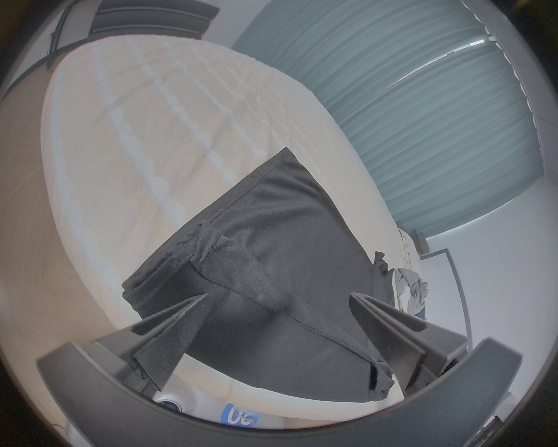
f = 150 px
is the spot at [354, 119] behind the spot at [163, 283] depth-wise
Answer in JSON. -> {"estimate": true}
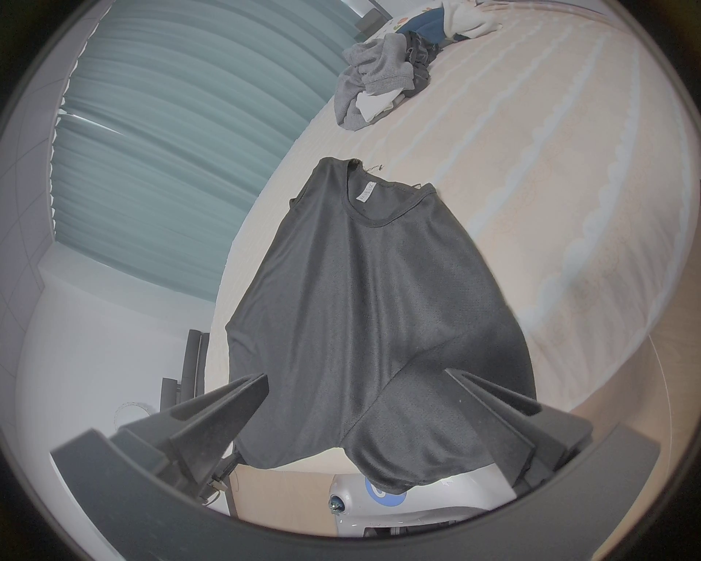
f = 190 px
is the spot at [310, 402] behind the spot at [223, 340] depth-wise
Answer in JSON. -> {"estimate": false}
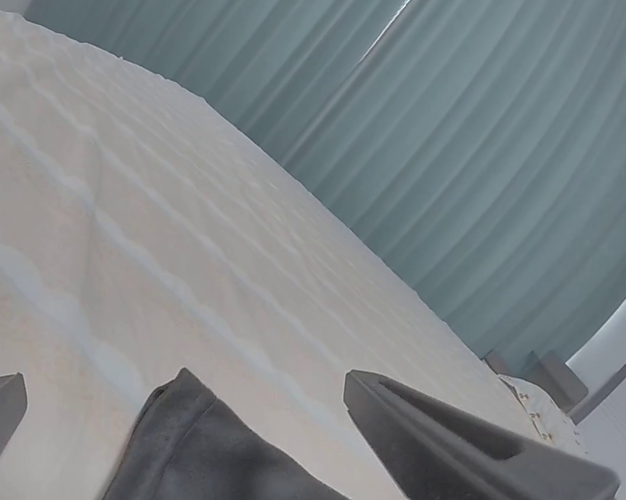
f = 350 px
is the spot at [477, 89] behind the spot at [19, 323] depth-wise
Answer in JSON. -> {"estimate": true}
